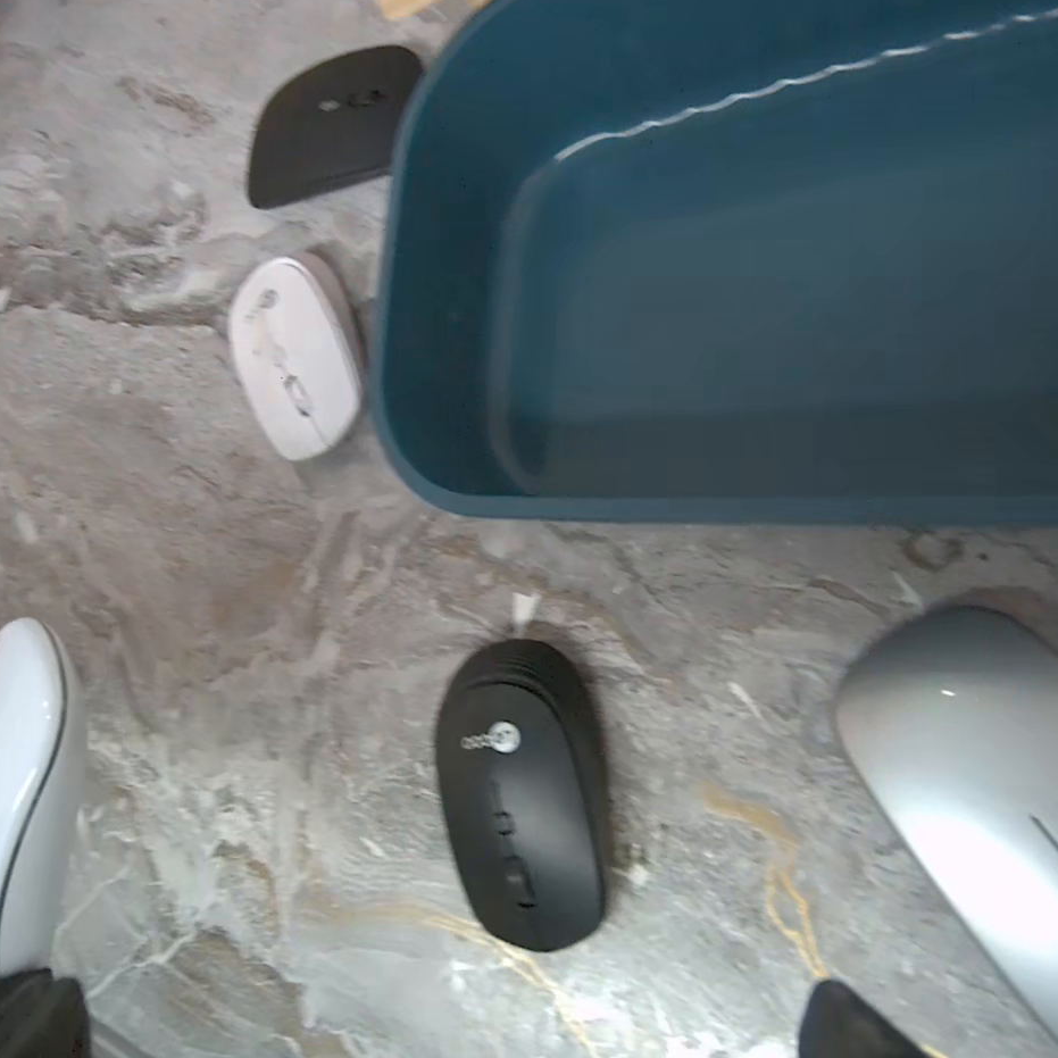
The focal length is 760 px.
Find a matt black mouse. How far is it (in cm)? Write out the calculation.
Position in the image: (519, 748)
Edges: (442, 802), (604, 789)
Size in the image = sqrt((604 - 442)**2 + (802 - 789)**2) = 163 px
Actual size ~ 5.7 cm
Distance = focal length * actual size / size in the image = 760 * 5.7 / 163 = 26.6 cm
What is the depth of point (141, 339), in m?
0.461
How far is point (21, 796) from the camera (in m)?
0.178
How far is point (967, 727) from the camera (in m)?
0.200
